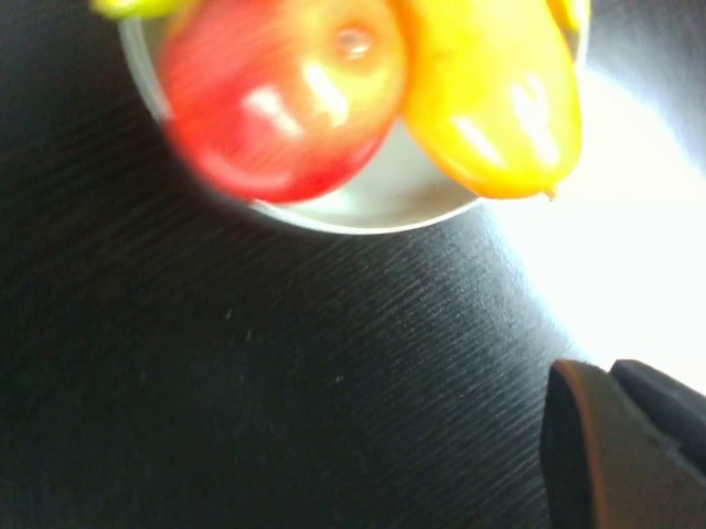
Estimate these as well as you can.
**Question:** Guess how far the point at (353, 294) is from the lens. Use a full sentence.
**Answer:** From the viewpoint of this photo, the point at (353, 294) is 26.6 centimeters away.

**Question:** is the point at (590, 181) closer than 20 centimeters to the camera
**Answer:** nope

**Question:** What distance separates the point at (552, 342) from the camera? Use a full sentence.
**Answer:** The point at (552, 342) has a depth from the camera of 27.7 centimeters.

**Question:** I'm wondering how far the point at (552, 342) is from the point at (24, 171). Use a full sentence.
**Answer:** A string stretched from the point at (24, 171) to the point at (552, 342) would measure 21.7 centimeters.

